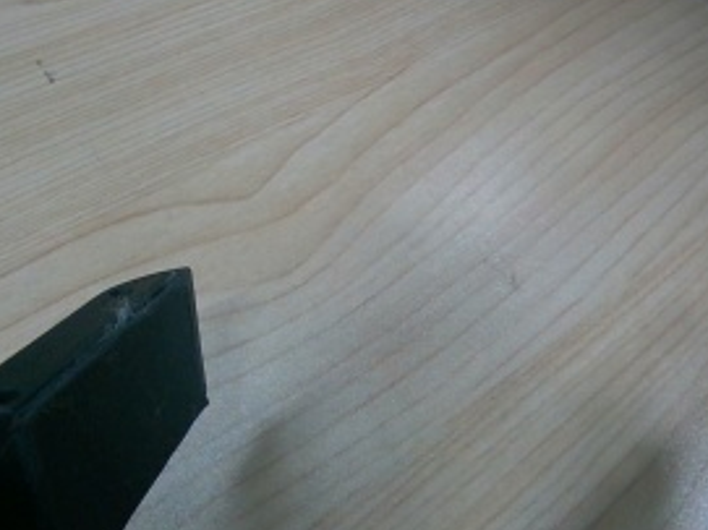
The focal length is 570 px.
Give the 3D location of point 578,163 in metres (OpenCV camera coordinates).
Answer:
(0.057, -0.026, 0.139)

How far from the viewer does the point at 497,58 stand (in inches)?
6.38

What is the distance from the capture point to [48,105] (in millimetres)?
166

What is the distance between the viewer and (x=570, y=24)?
16.7 cm

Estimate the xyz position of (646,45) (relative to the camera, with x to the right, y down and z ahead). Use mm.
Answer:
(87, -66, 160)

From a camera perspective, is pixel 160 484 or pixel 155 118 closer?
pixel 160 484

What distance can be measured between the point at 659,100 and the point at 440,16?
2.77 inches

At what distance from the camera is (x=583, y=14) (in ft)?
0.556

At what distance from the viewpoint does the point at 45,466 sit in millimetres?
61

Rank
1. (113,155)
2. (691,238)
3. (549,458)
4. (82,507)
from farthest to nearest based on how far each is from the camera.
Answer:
(113,155), (691,238), (549,458), (82,507)

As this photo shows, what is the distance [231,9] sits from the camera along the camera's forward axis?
0.183m

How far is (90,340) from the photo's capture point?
0.233ft

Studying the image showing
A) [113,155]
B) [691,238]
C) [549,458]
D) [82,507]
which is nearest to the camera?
[82,507]

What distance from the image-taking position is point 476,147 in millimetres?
145

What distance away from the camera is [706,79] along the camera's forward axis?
0.151 m

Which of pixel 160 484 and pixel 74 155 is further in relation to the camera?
pixel 74 155

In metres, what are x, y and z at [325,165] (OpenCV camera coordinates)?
(-0.007, -0.025, 0.146)

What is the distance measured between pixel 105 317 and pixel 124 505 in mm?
23

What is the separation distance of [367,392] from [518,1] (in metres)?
0.135

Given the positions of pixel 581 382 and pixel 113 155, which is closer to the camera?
pixel 581 382

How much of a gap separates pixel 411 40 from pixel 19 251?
4.61 inches

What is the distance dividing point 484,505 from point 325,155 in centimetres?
9.1

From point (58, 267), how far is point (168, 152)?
0.039 meters
